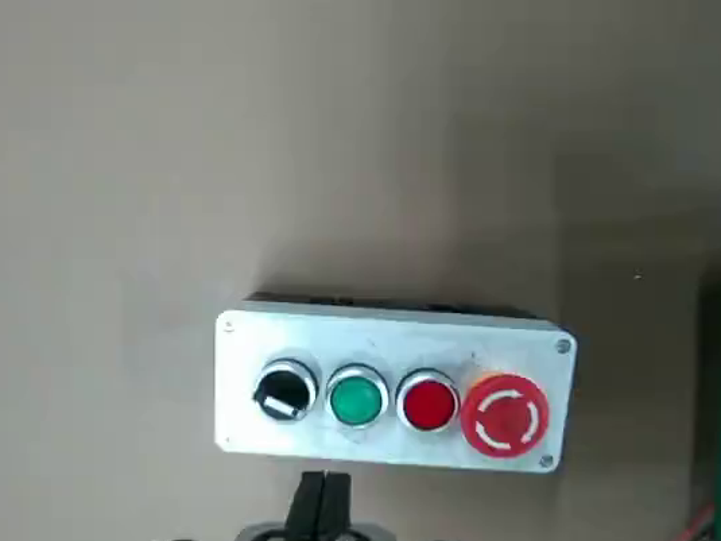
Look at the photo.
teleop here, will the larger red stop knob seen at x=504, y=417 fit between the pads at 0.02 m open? no
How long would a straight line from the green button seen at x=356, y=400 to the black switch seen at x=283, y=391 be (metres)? approximately 0.033 m
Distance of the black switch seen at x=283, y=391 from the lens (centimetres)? approximately 23.8 cm
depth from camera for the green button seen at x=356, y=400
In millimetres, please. approximately 239 mm
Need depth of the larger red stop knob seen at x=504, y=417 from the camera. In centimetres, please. approximately 22.8 cm
